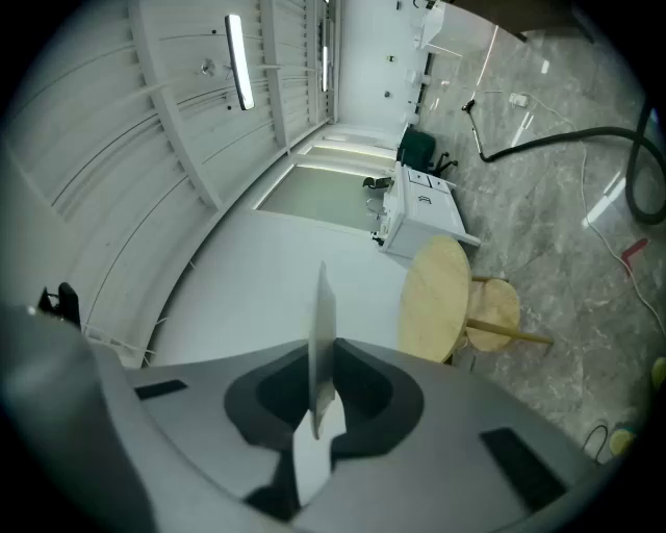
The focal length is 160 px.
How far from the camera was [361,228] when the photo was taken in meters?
1.868

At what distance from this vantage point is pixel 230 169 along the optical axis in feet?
5.704

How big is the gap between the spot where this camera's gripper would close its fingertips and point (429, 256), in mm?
707

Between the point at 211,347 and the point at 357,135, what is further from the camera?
the point at 357,135

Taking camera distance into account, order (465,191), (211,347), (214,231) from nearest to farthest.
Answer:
(211,347) → (465,191) → (214,231)

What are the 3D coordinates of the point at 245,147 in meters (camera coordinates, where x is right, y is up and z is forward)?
(-1.278, 1.705, 1.829)

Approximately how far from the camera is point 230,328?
1.131 metres

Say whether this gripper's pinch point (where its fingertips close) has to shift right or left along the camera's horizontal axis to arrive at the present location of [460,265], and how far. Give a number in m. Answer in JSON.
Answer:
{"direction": "right", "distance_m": 0.411}

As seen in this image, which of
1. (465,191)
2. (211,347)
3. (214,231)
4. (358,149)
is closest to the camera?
(211,347)

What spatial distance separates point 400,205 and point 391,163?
8.108 feet

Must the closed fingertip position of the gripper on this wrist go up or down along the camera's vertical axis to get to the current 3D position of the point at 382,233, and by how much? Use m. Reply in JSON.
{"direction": "up", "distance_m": 0.337}

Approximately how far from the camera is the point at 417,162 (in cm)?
180.1

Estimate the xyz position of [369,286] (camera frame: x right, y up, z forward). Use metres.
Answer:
(0.331, -0.208, 1.334)

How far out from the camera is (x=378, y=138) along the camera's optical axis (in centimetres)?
338.9

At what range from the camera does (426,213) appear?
1.169 m

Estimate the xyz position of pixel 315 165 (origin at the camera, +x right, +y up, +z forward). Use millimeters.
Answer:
(-311, 1904, 2757)

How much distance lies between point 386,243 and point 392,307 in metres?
0.590

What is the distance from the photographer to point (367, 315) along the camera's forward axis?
1203mm

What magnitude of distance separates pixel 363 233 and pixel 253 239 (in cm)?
120.0

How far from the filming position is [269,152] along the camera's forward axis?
2.387 m

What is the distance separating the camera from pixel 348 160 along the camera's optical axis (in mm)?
2604

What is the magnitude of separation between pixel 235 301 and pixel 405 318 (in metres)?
1.341

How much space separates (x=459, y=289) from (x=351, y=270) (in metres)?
1.045

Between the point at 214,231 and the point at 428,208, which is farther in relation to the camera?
the point at 214,231

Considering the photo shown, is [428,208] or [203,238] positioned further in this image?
[203,238]

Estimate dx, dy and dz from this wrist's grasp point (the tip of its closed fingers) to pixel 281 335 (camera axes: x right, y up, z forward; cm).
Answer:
(-38.3, -51.2, 101.5)

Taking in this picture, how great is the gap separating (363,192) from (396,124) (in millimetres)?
3648
